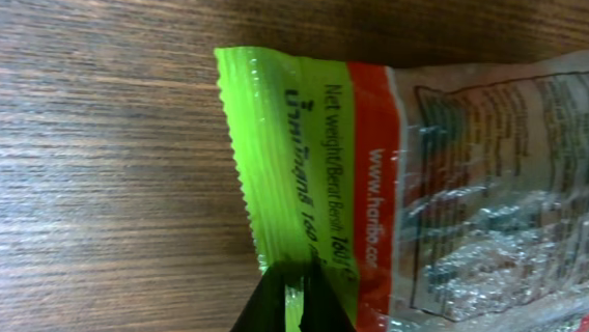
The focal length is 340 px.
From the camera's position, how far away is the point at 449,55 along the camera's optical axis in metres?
0.082

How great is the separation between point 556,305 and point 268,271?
0.283 feet

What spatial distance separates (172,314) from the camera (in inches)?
3.91

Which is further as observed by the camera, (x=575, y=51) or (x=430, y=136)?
(x=575, y=51)

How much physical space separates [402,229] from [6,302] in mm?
99

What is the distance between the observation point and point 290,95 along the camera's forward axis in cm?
6.7

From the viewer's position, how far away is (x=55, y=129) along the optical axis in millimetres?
68

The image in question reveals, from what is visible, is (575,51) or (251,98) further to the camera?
(575,51)

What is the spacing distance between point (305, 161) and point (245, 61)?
0.078ft

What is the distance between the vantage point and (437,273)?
0.081m

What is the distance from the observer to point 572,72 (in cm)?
7.6

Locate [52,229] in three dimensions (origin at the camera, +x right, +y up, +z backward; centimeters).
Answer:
(-5.6, -1.5, -7.8)

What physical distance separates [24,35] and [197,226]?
0.053 metres

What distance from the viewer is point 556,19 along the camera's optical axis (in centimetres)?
8.5

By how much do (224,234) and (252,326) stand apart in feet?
0.106

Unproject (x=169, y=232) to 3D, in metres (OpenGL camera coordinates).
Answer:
(-0.032, -0.017, -0.086)

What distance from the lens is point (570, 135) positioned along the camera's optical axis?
74 millimetres

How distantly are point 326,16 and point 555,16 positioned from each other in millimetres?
62

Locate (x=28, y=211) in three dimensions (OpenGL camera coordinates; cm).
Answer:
(-5.9, -1.0, -7.5)

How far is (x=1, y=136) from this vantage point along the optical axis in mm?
66
